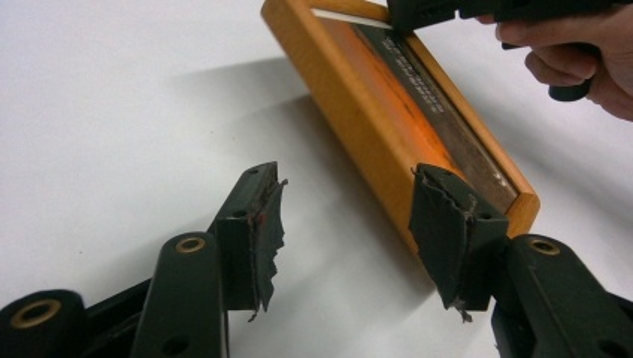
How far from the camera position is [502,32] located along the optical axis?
0.187m

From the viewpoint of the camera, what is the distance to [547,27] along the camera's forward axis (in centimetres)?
17.7

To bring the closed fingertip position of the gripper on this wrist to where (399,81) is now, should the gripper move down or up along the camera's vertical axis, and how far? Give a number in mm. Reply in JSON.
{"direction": "up", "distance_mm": 61}

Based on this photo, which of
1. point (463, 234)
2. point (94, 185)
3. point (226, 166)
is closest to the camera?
point (463, 234)

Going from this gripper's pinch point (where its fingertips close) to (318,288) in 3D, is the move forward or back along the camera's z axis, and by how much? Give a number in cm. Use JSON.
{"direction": "forward", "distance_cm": 2.9}

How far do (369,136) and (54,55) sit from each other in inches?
6.78

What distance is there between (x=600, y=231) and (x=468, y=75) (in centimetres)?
17.1

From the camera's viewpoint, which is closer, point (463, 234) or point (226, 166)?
point (463, 234)

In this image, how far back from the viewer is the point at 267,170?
0.094 meters

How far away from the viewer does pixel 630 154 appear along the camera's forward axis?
0.316 m

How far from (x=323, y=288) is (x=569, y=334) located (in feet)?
0.338

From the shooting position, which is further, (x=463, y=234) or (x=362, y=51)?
(x=362, y=51)

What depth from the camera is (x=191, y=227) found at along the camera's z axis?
0.140 metres

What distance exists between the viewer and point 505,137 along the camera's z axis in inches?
10.41

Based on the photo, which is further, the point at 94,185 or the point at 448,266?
the point at 94,185

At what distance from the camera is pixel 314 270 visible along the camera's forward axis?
146 mm

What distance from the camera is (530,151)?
265 mm

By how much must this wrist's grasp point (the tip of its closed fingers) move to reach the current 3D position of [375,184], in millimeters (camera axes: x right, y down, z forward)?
(15, -4, 25)

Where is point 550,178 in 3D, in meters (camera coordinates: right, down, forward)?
(0.184, 0.000, 0.250)

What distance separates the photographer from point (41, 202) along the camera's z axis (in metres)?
0.126

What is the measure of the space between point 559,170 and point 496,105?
0.254 feet

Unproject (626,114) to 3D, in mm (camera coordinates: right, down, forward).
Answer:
(216, -45, 223)

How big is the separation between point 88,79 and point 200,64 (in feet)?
0.200

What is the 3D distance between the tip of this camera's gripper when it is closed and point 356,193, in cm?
6.9

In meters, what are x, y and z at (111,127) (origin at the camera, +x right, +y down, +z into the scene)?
(-0.099, -0.025, 0.156)

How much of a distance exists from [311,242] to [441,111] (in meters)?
0.108

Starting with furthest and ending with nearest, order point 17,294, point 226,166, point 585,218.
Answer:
point 585,218 > point 226,166 > point 17,294
